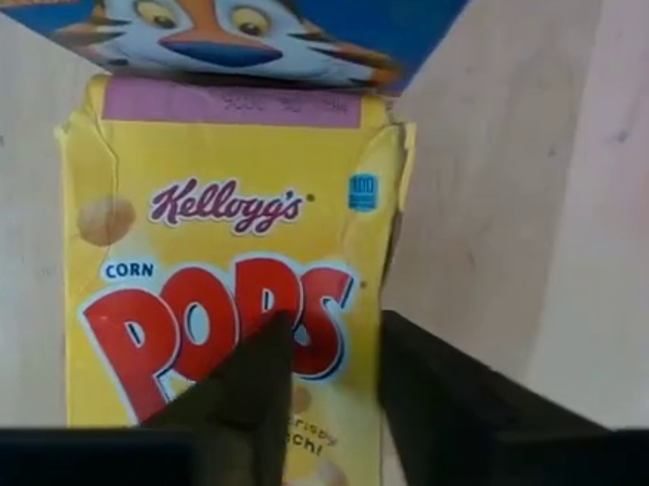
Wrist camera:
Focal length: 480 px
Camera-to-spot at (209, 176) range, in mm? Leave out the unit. 93
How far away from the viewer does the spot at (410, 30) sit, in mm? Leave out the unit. 63
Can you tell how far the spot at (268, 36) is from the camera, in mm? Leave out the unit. 70
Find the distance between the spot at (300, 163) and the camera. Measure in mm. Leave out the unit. 92
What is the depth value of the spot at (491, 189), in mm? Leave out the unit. 131
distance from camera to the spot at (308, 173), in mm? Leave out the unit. 93
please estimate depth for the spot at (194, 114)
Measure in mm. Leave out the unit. 91
